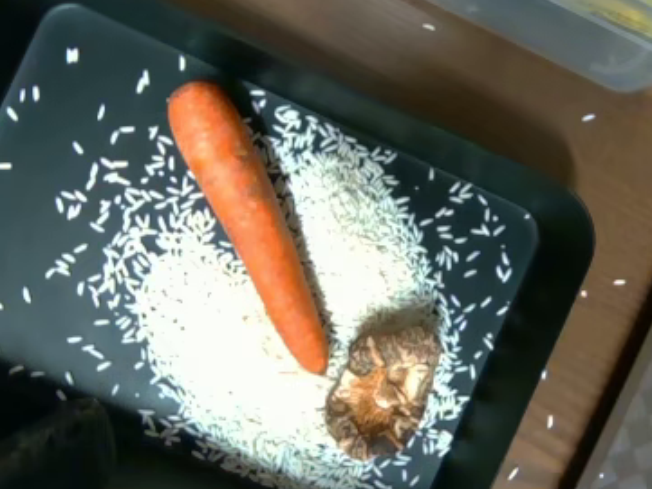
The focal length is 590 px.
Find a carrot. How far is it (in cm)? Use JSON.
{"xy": [212, 138], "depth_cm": 23.9}
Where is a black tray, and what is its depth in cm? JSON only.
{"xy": [31, 2], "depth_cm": 25.0}
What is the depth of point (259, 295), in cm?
26.7
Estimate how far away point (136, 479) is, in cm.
24.6
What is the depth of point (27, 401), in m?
0.26
